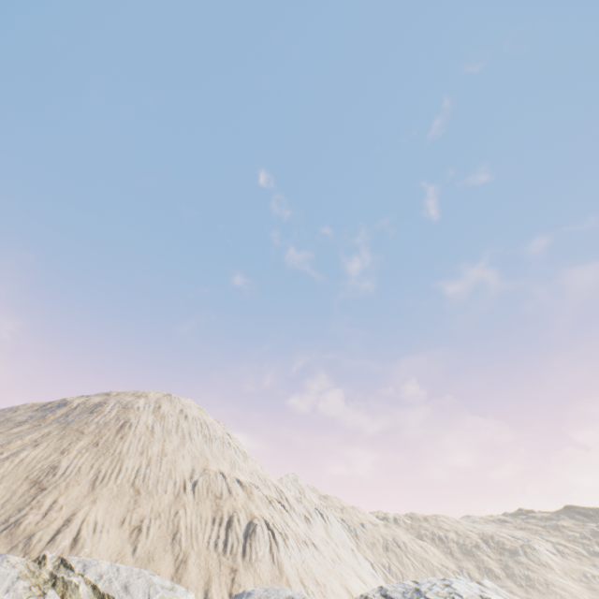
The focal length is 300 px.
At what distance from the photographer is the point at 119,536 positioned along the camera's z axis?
39219mm

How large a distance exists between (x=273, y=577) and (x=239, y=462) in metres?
39.0

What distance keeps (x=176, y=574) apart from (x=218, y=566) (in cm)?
517

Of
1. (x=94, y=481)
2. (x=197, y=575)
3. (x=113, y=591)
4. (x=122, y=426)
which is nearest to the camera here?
(x=113, y=591)

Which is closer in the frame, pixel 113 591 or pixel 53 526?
pixel 113 591

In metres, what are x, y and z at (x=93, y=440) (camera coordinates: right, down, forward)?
(-39.97, 27.28, 58.00)

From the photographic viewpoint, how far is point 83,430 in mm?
60562

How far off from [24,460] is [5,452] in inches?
217

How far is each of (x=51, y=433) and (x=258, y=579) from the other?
49.2 meters

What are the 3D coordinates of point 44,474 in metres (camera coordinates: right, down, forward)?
(-39.20, 26.97, 46.03)

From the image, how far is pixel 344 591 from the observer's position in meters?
44.6

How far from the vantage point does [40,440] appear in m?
55.7

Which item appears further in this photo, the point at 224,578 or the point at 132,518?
the point at 132,518

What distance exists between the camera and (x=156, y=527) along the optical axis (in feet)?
140

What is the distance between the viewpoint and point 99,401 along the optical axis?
254 ft

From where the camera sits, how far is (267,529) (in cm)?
4653

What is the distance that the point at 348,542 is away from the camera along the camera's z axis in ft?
243

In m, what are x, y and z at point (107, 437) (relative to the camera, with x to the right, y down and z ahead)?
(-38.29, 27.48, 59.62)

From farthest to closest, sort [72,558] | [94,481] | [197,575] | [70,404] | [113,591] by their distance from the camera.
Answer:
[70,404] → [94,481] → [197,575] → [72,558] → [113,591]

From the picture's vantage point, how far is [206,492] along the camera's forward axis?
53625mm

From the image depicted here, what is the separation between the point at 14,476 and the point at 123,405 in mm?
29522

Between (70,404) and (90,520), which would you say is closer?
(90,520)

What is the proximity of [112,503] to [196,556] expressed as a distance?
15.5 metres
